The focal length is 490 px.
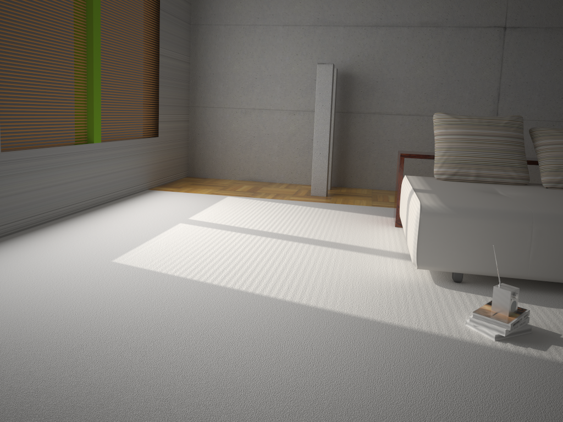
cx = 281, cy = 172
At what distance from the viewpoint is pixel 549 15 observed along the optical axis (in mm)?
6398

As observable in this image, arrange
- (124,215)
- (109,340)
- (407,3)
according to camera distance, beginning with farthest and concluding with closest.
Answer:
(407,3) → (124,215) → (109,340)

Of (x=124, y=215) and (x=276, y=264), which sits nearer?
(x=276, y=264)

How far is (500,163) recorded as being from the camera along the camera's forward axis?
417 cm

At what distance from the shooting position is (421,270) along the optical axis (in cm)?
341

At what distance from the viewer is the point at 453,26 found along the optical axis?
6630 millimetres

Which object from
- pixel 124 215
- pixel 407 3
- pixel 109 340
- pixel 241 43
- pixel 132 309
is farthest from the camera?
pixel 241 43

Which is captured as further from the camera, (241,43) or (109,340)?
(241,43)

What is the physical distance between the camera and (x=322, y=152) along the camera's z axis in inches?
244

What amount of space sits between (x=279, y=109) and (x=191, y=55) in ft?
5.22

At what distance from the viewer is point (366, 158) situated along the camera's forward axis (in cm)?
705

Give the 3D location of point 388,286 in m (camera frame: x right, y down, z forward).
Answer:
(0.67, 0.72, 3.06)

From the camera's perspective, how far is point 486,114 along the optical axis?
668 cm

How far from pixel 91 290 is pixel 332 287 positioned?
142 centimetres

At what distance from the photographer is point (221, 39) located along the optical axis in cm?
724

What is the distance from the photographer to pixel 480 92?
21.8 feet

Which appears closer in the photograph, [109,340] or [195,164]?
[109,340]

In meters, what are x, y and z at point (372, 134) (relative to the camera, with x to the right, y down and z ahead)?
(1.31, -0.54, 6.99)

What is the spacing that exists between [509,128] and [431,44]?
2.76m

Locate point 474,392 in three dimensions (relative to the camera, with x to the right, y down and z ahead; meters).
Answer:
(0.75, 0.86, 1.90)

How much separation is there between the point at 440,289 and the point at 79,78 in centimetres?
382

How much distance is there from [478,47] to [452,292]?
15.2 ft

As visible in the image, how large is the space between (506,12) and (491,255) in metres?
4.68
